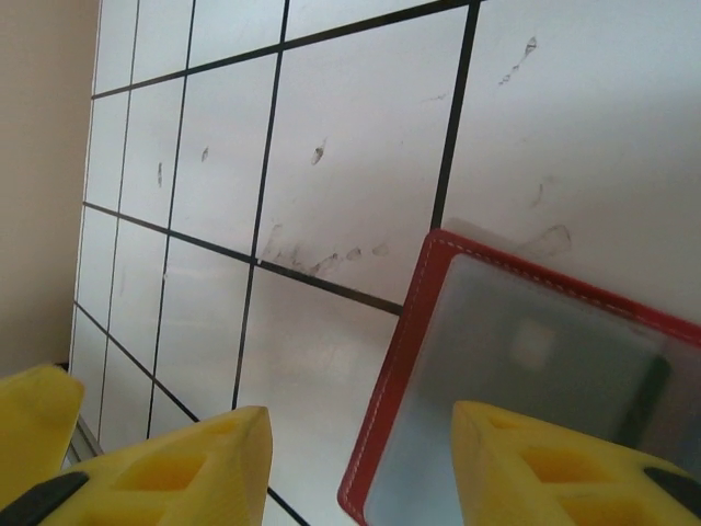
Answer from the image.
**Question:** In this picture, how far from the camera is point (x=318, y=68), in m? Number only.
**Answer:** 0.179

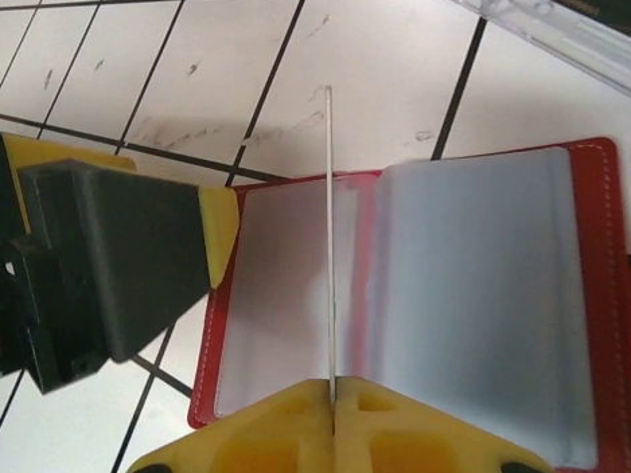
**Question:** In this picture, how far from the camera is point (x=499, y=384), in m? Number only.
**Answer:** 0.162

